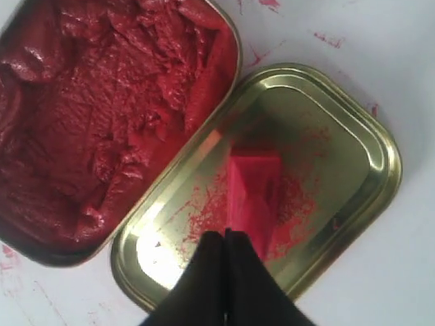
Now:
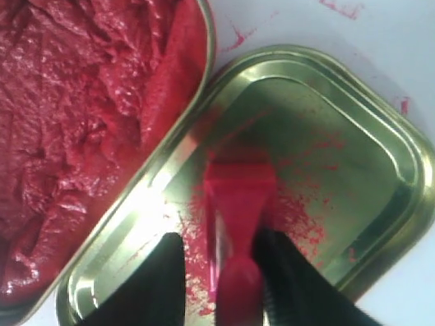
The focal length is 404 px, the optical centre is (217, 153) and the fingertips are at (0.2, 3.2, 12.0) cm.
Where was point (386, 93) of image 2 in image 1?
[361, 100]
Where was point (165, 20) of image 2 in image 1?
[207, 44]
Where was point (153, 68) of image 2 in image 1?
[196, 77]
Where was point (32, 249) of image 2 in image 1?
[100, 204]
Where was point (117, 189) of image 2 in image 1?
[165, 162]
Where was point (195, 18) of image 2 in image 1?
[228, 43]
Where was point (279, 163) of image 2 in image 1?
[283, 150]
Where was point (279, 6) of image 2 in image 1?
[286, 37]
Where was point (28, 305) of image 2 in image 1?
[93, 247]
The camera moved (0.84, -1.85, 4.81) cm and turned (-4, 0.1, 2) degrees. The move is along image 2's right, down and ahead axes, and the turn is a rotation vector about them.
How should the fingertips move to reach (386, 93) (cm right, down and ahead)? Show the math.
Match in image 1: (361, 100)
Lens distortion: small
Without the rotation = (361, 100) rotated by (4, -0.1, -2) degrees = (359, 66)
Shift in x = 359 - 386 = -27 px
Pixels from centre = 359 - 217 = 142 px
Depth = (focal length * move right - pixels from centre * move ahead) / shift = (404 * 0.84 - 142 * 4.81) / (-27) = (339.36 - 683.02) / (-27) = -343.66 / (-27) = 12.7 cm
Right of the camera = (x - centre x) * depth / focal length = (386 - 217) * 12.7 / 404 = 5.3 cm
Down from the camera = (y - centre y) * depth / focal length = (93 - 153) * 12.7 / 404 = -1.9 cm
From the fingertips = (right, down, depth) - fingertips = (5.3, -1.9, 12.7) - (0.2, 3.2, 12.0) = (5.1, -5.1, 0.7) cm
Between the fingers? no
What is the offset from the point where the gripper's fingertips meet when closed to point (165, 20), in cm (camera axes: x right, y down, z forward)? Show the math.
Match in image 1: (207, 44)
Lens distortion: small
Without the rotation = (207, 44) rotated by (4, -0.1, -2) degrees = (202, 14)
Shift in x = 202 - 165 = 37 px
Pixels from centre = 202 - 217 = -15 px
Depth = (focal length * move right - pixels from centre * move ahead) / shift = (404 * 0.84 - (-15) * 4.81) / 37 = (339.36 - (-72.15)) / 37 = 411.51 / 37 = 11.1 cm
Right of the camera = (x - centre x) * depth / focal length = (165 - 217) * 11.1 / 404 = -1.4 cm
Down from the camera = (y - centre y) * depth / focal length = (20 - 153) * 11.1 / 404 = -3.7 cm
From the fingertips = (right, down, depth) - fingertips = (-1.4, -3.7, 11.1) - (0.2, 3.2, 12.0) = (-1.6, -6.9, -0.9) cm
Between the fingers? no
